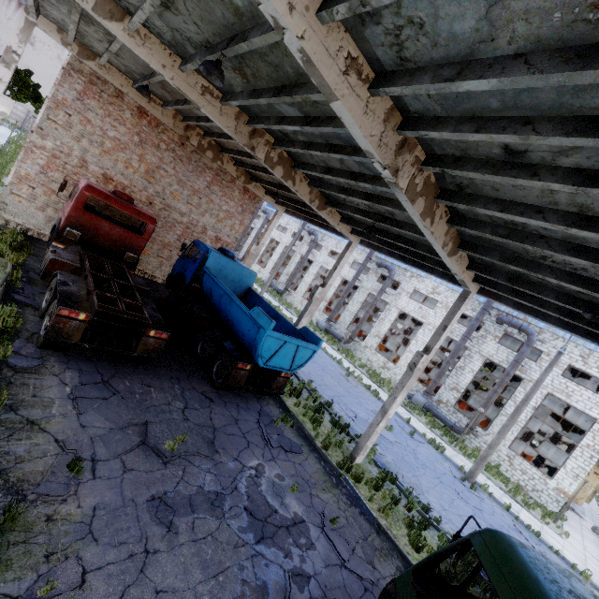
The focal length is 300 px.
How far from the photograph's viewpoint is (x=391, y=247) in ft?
41.2

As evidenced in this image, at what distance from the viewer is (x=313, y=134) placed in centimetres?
827

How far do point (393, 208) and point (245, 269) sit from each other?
27.1ft

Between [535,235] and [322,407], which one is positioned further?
[322,407]

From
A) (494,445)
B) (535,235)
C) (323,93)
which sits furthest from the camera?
(494,445)

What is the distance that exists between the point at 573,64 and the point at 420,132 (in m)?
2.33

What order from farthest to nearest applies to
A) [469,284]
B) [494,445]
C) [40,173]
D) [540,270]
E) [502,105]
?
1. [494,445]
2. [40,173]
3. [469,284]
4. [540,270]
5. [502,105]

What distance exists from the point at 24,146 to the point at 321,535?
70.2ft

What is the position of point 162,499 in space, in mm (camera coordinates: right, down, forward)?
(-2647, 3857, 5781)

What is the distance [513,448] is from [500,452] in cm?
275

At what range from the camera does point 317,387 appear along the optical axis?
16.8m

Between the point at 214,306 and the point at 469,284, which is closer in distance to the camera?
the point at 469,284

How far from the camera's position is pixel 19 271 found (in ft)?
31.8

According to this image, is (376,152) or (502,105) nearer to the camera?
(502,105)

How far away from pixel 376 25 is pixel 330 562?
972 centimetres

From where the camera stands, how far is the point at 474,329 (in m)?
25.6

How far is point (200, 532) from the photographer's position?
5.62 m

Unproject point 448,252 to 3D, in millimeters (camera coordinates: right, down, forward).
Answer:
(4178, -1323, 8383)

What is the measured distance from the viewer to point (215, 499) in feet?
21.2

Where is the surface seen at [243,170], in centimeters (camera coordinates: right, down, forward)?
(-320, -740, 1722)

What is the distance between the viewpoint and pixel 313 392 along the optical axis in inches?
602

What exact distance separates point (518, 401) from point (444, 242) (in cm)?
2196

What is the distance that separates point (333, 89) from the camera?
434 cm
